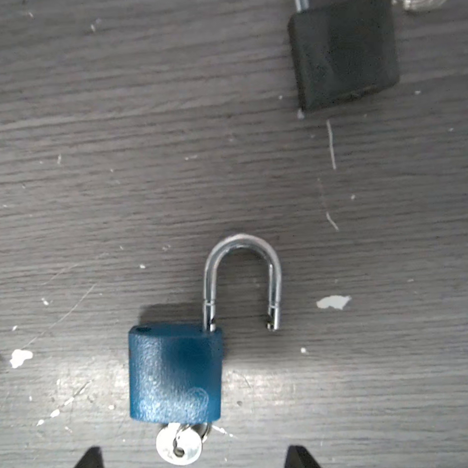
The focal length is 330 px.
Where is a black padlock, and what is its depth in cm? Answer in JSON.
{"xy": [343, 33], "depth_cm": 11.0}
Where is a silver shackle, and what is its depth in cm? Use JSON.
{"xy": [240, 240], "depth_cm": 12.9}
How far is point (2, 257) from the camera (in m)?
0.142
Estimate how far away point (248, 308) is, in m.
0.139
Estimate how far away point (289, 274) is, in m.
0.135
